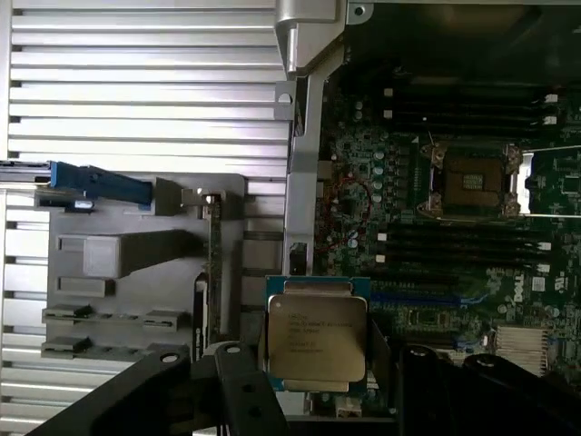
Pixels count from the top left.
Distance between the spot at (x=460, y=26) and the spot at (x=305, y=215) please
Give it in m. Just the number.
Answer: 0.169
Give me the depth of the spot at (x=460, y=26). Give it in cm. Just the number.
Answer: 23.8
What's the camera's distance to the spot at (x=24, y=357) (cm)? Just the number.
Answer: 39.9
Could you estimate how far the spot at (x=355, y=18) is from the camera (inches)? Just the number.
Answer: 8.2
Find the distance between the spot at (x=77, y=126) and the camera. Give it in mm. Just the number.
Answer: 392
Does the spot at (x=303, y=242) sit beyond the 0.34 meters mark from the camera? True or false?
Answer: False.
